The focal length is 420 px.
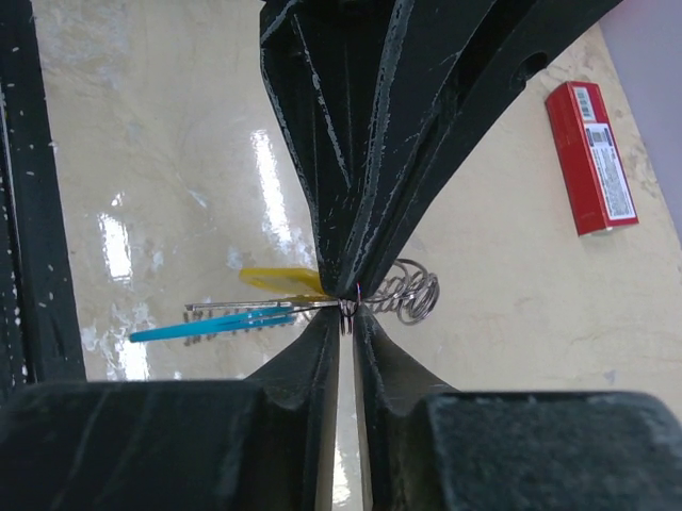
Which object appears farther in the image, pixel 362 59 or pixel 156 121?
pixel 156 121

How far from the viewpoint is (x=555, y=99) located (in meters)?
0.521

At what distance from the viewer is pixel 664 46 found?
524 millimetres

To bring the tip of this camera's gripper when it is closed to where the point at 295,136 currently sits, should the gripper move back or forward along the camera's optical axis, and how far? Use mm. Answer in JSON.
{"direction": "back", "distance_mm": 21}

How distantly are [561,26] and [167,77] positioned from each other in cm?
43.3

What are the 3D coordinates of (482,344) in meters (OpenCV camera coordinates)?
(0.142, 0.088, 0.448)

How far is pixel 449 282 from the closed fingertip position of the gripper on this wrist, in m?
0.323

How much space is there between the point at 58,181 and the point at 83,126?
5.9cm

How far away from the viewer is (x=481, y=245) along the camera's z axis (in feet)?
1.551

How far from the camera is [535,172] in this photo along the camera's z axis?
1.680 feet

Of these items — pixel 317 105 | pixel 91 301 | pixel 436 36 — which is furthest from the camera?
pixel 91 301

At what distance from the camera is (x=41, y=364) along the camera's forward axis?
34.8 centimetres

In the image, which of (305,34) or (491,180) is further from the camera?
(491,180)

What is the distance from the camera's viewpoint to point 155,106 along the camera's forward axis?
0.416m

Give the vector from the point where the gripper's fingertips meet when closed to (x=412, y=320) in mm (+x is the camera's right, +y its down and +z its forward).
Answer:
(65, 42, 273)

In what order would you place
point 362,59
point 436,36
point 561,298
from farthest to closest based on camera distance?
point 561,298 → point 362,59 → point 436,36

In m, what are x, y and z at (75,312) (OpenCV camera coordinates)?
(-0.242, 0.045, 0.365)

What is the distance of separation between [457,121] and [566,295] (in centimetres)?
45.6

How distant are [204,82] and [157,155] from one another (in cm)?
9.5

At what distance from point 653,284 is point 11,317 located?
68.8 cm

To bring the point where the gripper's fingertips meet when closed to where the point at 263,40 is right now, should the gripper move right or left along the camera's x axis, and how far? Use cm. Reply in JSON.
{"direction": "left", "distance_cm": 2.3}

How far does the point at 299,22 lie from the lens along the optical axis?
107mm

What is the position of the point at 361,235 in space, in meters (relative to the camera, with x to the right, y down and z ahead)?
(0.003, -0.007, 0.114)

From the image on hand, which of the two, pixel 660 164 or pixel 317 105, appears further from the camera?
pixel 660 164

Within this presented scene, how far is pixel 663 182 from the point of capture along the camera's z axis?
55.4cm

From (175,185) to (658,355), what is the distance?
0.581 metres

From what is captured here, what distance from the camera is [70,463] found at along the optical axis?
30 millimetres
